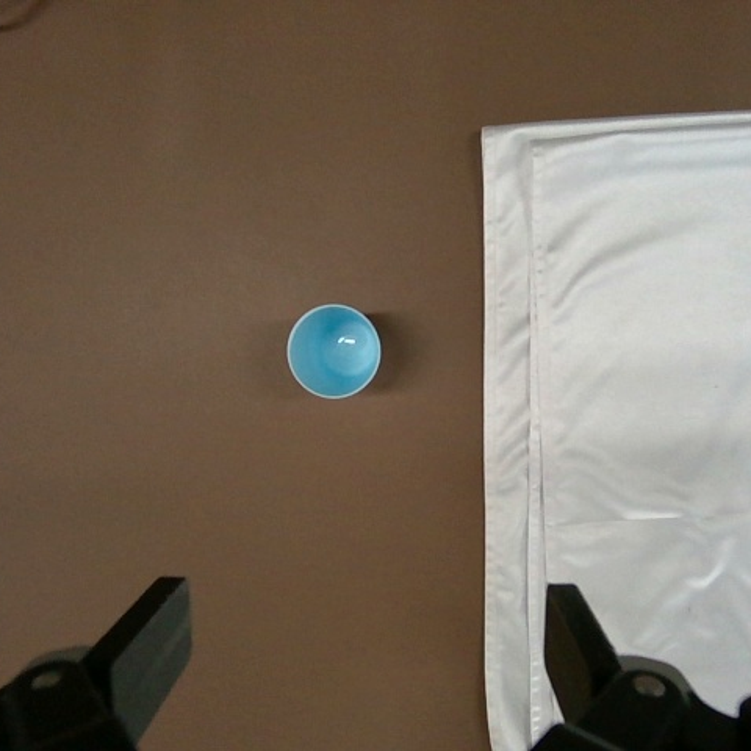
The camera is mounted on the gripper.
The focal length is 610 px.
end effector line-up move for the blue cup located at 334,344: 6 centimetres left, 6 centimetres up
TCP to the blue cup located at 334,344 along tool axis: 42 centimetres
